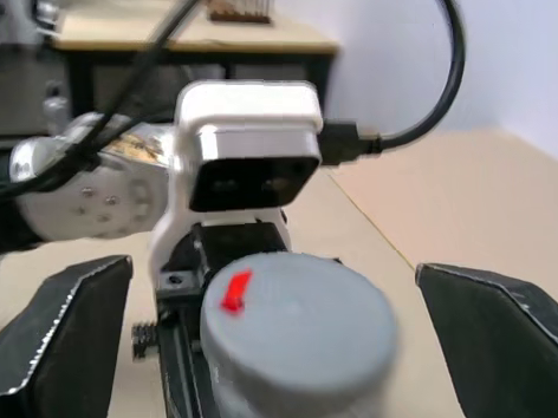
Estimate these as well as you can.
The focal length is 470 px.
Input: So how far away from us is point (199, 207) in this picture?
Options: 0.336 meters | 0.240 meters | 0.171 meters | 0.122 meters
Output: 0.171 meters
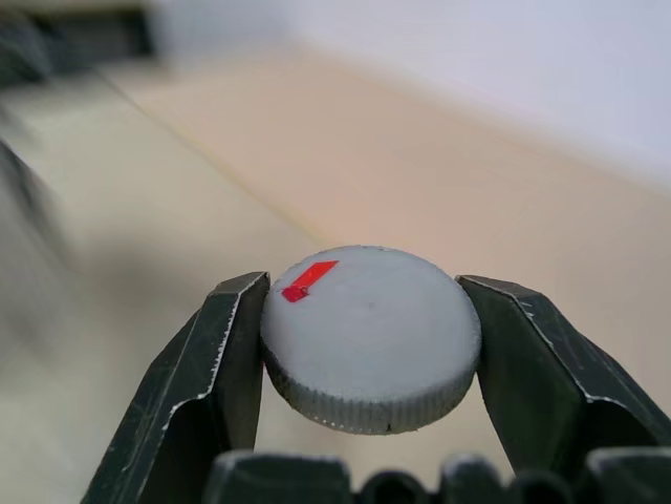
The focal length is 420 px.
Input: So how far away from us is point (284, 355) in this picture?
Options: 0.026 meters | 0.015 meters | 0.079 meters | 0.046 meters
Output: 0.079 meters
